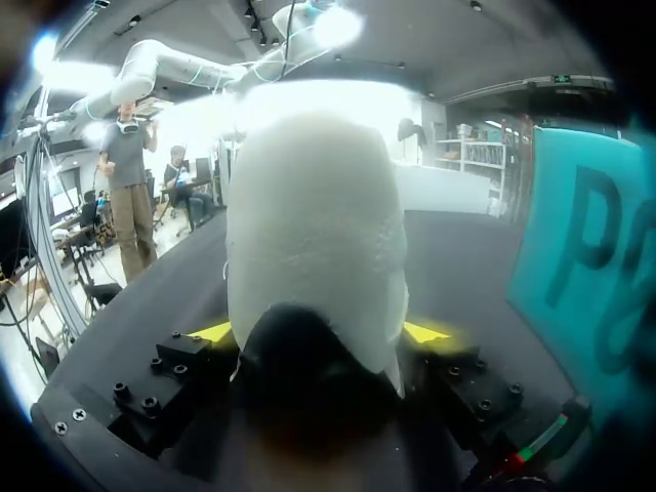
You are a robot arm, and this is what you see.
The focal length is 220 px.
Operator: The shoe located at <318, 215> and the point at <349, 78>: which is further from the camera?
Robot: The point at <349, 78>.
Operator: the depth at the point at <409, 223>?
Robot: 35.1 cm.
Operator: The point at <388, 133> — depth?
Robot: 410.4 cm.
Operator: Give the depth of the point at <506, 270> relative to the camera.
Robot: 19.0 cm.
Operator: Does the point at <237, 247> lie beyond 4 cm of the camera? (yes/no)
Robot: Yes.
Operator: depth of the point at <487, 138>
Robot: 249.3 cm.
